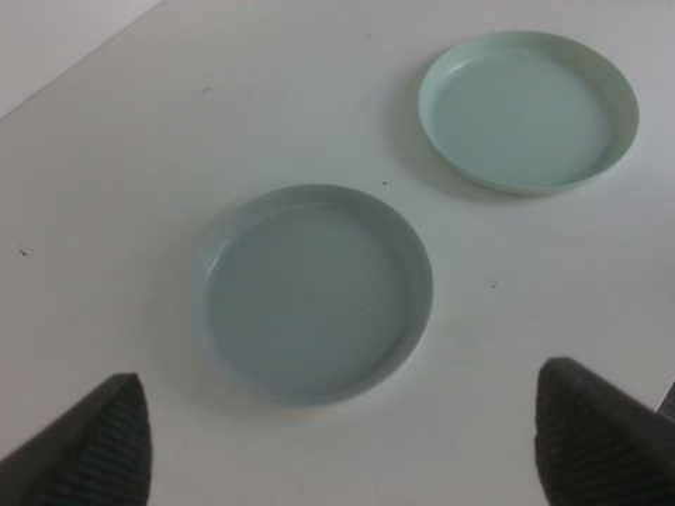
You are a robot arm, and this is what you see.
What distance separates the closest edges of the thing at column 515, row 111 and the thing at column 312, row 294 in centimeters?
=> 8 centimetres.
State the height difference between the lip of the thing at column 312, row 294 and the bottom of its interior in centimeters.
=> 2 centimetres.
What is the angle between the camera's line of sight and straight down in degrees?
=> 35°.
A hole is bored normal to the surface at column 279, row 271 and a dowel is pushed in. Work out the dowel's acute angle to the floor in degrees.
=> 87°.
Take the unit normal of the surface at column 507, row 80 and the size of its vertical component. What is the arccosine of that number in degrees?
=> 4°.
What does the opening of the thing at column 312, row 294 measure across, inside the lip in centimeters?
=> 18 centimetres.
